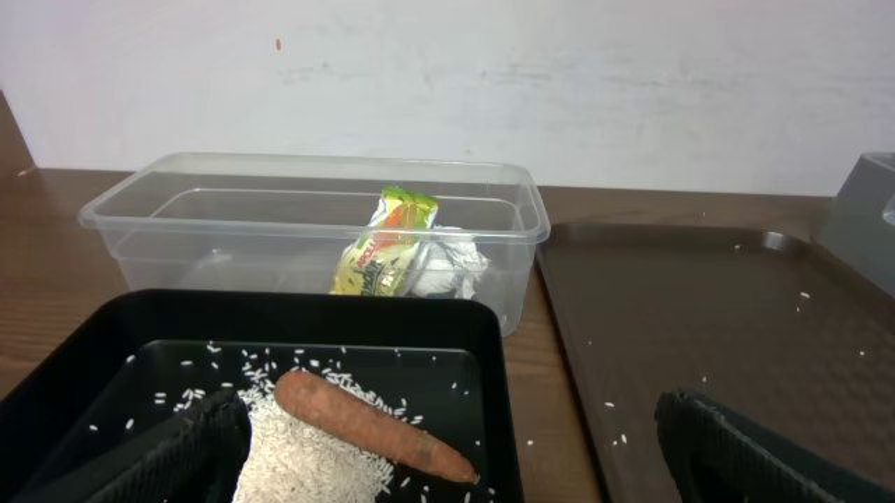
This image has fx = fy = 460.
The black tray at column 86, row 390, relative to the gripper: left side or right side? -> Left.
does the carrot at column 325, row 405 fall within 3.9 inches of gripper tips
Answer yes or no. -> No.
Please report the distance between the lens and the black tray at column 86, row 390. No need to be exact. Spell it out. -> Eleven inches.
